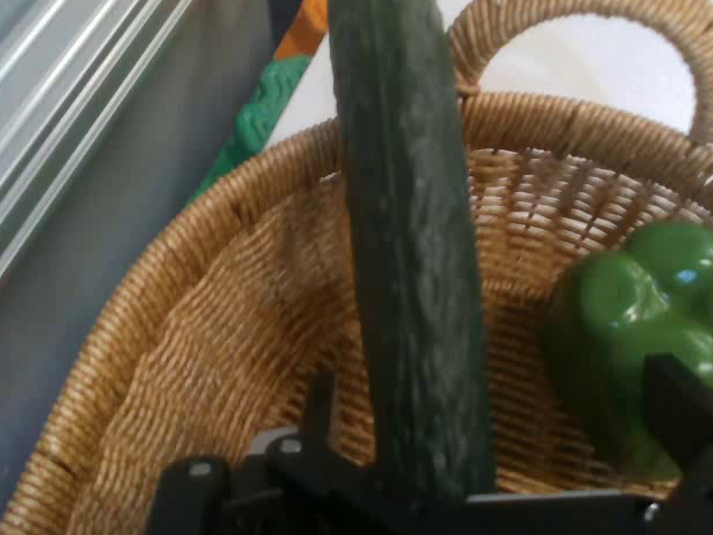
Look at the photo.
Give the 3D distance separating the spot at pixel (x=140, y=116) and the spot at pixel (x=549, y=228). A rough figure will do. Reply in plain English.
About 394 mm.
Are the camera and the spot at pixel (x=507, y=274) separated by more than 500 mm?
No
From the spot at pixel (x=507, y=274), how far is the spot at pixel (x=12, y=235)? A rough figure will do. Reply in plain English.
Close to 321 mm.
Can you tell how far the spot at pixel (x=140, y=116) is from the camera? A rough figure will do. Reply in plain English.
It's roughly 567 mm from the lens.
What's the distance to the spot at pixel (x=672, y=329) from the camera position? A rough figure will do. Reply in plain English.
Roughly 211 mm.
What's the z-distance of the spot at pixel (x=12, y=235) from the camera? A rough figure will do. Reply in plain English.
I'd estimate 444 mm.
